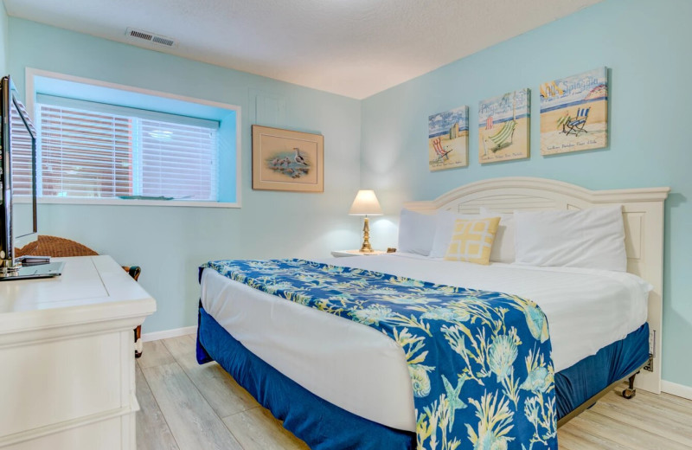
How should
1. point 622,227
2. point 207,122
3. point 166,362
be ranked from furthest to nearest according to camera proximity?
1. point 207,122
2. point 166,362
3. point 622,227

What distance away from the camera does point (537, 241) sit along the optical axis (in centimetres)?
253

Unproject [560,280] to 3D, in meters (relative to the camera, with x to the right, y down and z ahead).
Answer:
(1.10, 0.29, 1.95)

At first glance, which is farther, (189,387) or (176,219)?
(176,219)

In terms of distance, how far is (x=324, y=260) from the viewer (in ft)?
9.73

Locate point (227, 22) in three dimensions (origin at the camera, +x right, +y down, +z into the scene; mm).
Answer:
(-872, -1498, 2805)

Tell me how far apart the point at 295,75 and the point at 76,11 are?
1831 millimetres

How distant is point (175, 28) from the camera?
115 inches

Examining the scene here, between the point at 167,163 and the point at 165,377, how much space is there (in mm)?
2129

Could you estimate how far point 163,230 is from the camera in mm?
3361

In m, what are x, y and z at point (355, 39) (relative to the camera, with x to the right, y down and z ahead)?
(0.08, -1.51, 3.09)

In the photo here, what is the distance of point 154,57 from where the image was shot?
3289 millimetres

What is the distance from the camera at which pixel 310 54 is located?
3.36 meters

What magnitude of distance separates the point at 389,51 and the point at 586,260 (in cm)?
227

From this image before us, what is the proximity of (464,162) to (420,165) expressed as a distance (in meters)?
0.55

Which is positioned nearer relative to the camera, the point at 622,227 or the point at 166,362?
the point at 622,227

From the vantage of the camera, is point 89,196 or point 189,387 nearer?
point 189,387

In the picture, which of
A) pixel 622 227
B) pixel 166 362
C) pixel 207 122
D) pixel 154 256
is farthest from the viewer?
pixel 207 122

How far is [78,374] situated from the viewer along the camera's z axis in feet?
2.16

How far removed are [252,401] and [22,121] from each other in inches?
66.4

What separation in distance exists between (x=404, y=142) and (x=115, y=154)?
2.80 meters

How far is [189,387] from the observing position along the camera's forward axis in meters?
2.32

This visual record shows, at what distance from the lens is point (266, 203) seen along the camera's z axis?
3.94 m
